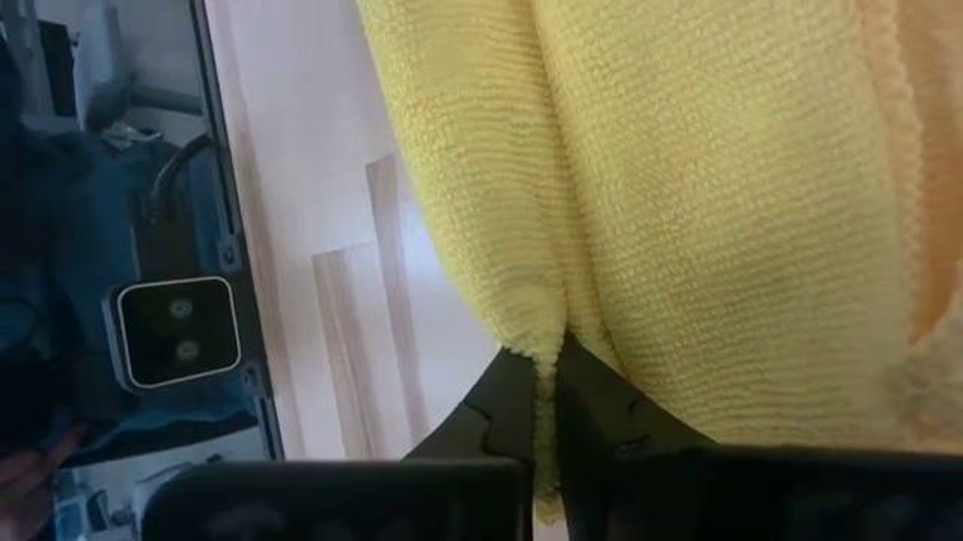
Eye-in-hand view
Quick one: lateral offset from the jaws to the yellow cloth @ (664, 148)? Tell me briefly.
Roughly 2.5 cm to the right.
To center the gripper's aim on the yellow cloth, which vertical direction in the camera picture? Tell me briefly.
Up, in the camera frame.
